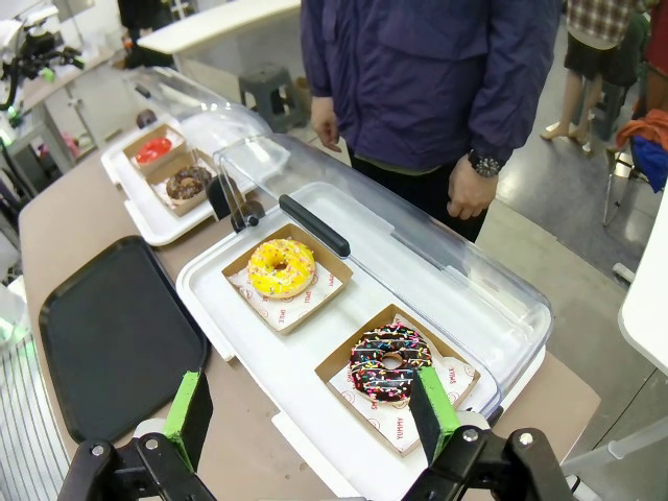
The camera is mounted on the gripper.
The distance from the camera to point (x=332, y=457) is 37.7 centimetres.
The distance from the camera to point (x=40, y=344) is 51.7 centimetres.
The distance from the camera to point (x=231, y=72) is 229.8 centimetres.
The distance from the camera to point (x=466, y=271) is 48.5 centimetres.
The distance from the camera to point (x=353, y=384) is 40.5 centimetres.
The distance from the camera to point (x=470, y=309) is 47.5 centimetres.
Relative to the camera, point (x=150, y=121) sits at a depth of 86.3 centimetres.
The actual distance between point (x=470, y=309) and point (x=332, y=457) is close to 25.7 centimetres.
